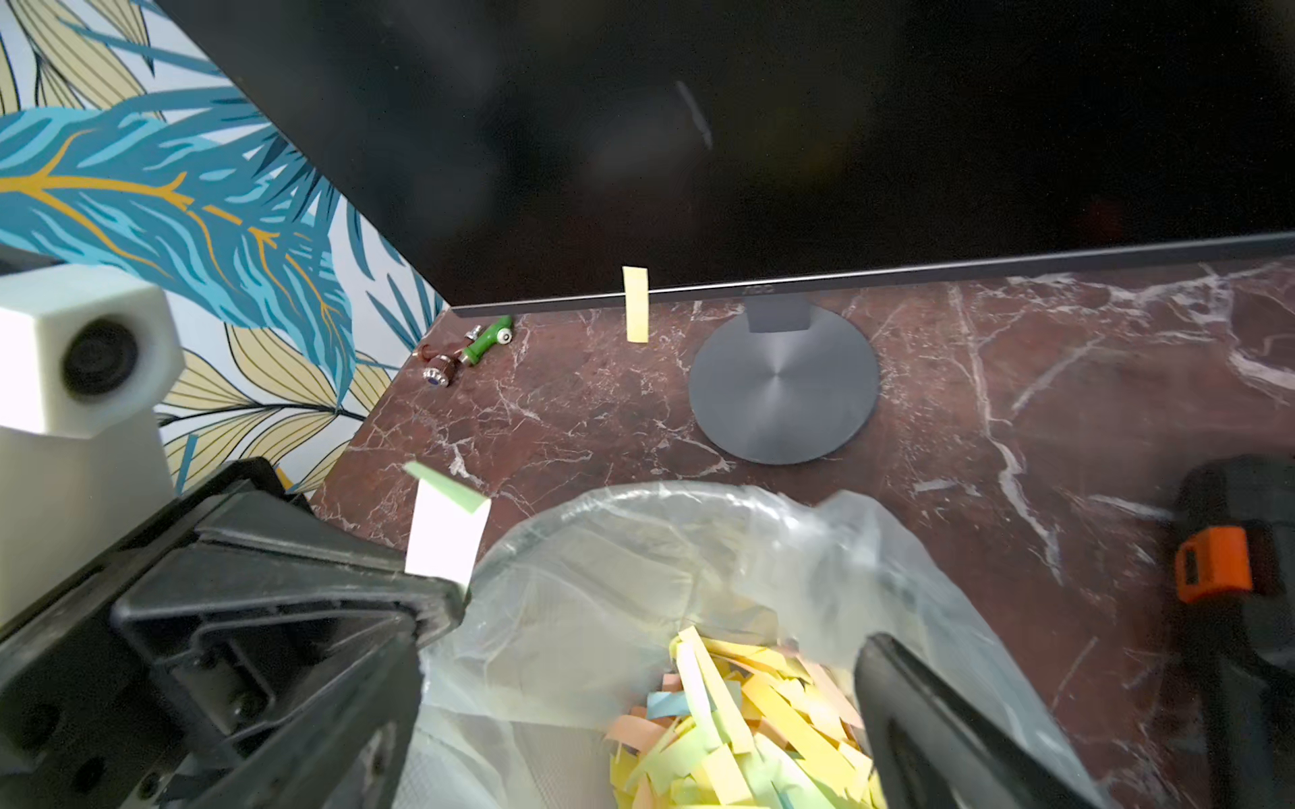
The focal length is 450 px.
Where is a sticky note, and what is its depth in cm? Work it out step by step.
Pixel: (452, 512)
Endpoints: (423, 575), (450, 478)
Apparent span = √((450 - 423)² + (575 - 478)²) = 101 px
True span ≈ 3.1 cm
Distance from the camera = focal length · true span / apparent span = 450 · 3.1 / 101 = 13.8 cm
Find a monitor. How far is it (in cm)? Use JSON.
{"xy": [753, 147], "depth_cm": 26.0}
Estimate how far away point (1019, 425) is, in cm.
40.7
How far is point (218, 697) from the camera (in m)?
0.131
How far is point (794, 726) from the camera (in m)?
0.302
